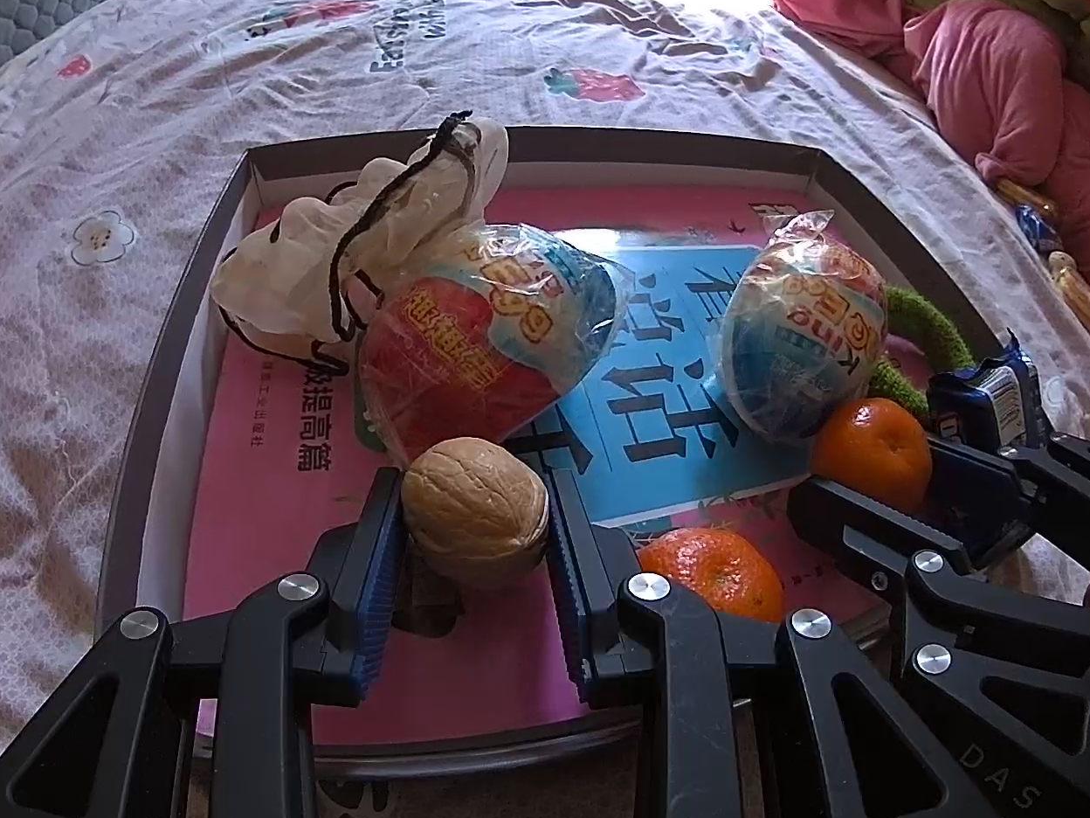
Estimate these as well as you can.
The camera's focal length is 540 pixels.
Which side edge, left or right, would the white pouch leave the frame through if it took the shortest horizontal path out? Answer in JSON.
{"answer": "left"}
In top-left-origin pixel coordinates, would checking whether the y of the walnut exceeds the y of the white pouch return true? Answer in JSON.
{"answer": "yes"}
Sweeping your eyes across from the left edge, would the white pouch be seen before or after the midpoint? Answer in JSON.
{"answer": "before"}
